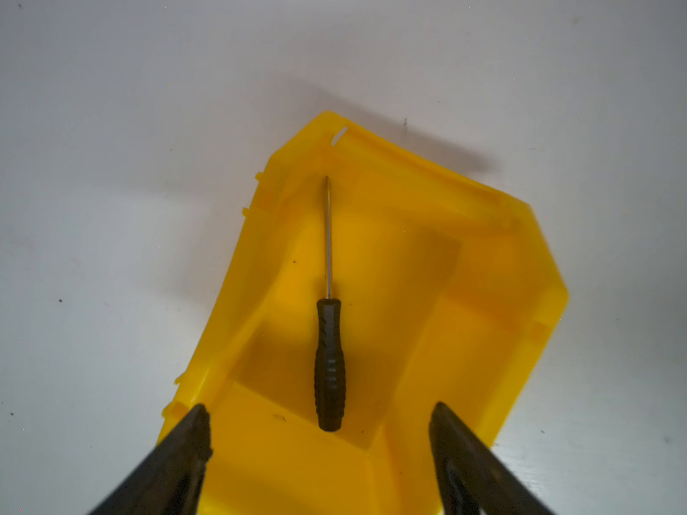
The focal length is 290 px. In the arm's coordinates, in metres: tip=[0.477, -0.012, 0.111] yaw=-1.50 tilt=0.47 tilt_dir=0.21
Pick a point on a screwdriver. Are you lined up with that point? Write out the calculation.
Screwdriver: pixel (329, 372)
Going straight down, the gripper lands at: (323, 343)
Error right in the image ~ 0.004 m
Error up in the image ~ -0.015 m
Image right, in the arm's axes = (cos(yaw), sin(yaw)) = (cos(-1.50), sin(-1.50)) = (0.071, -0.997)
Image up, in the arm's axes = (-sin(yaw), cos(yaw)) = (0.997, 0.071)
Move = error right * image right + error up * image up = 0.004 * (0.071, -0.997) + (-0.015) * (0.997, 0.071) = (-0.015, -0.005) m
Goal = tip + move = (0.477, -0.012) + (-0.015, -0.005) = (0.462, -0.017) m
Distance to move = sqrt((-0.015)**2 + (-0.005)**2) = 0.016 m
Lined up (within 0.02 m)? 0.016 < 0.02, so yes
